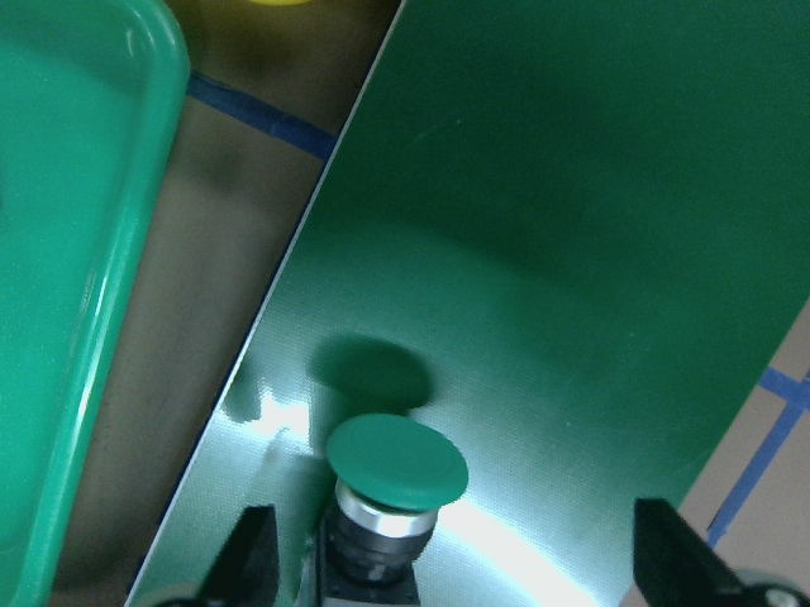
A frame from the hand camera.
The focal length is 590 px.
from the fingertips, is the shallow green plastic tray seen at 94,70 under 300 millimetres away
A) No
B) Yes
B) Yes
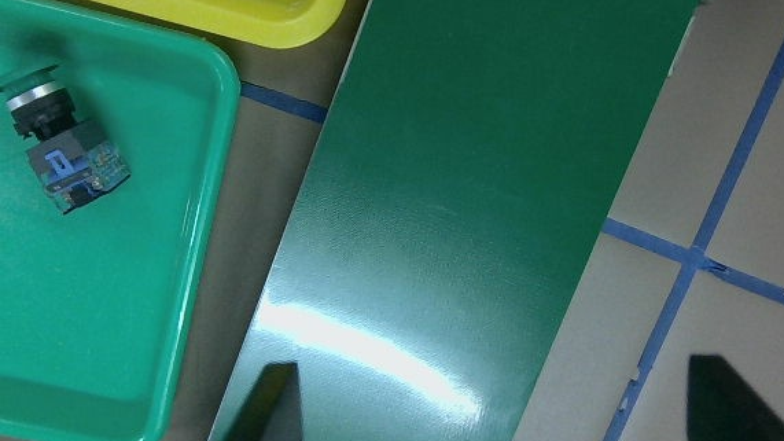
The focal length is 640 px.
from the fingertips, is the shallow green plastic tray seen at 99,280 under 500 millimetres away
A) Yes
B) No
A) Yes
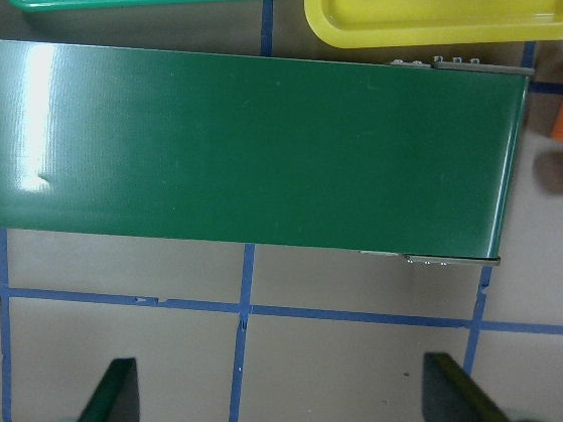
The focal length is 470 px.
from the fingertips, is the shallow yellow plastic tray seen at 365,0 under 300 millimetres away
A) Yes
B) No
B) No
